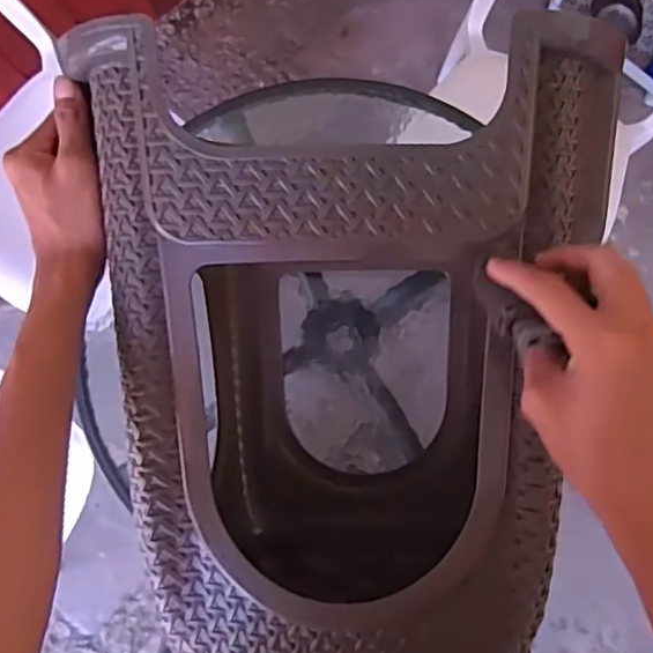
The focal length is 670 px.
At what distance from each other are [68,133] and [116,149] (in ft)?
0.16

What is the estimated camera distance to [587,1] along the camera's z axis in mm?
1438

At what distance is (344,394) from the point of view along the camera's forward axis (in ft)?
2.47

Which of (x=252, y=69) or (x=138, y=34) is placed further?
(x=252, y=69)

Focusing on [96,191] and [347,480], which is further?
[347,480]

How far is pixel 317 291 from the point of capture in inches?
31.65

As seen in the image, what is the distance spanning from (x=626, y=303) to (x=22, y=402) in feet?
1.13

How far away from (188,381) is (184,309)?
0.05 metres

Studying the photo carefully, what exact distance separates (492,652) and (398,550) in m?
0.27

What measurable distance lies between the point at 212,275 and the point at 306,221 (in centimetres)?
33.2

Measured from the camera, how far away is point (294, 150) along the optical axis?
389 millimetres

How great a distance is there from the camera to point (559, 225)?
16.24 inches

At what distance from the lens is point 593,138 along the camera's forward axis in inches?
17.17

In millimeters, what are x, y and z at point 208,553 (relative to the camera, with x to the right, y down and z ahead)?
(-76, 148, 467)

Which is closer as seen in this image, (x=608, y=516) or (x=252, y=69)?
(x=608, y=516)

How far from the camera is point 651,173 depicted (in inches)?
56.85

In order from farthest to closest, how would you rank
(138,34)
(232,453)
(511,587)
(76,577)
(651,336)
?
(76,577), (232,453), (511,587), (138,34), (651,336)

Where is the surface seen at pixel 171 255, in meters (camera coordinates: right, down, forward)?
(-0.098, -0.046, 0.437)

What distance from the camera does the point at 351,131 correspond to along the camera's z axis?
2.673 feet

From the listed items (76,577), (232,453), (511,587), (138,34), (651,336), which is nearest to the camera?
(651,336)

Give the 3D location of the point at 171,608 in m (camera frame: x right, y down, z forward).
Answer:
(-0.101, 0.186, 0.476)

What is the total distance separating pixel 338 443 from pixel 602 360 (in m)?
0.46

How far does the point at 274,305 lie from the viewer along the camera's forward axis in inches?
29.44
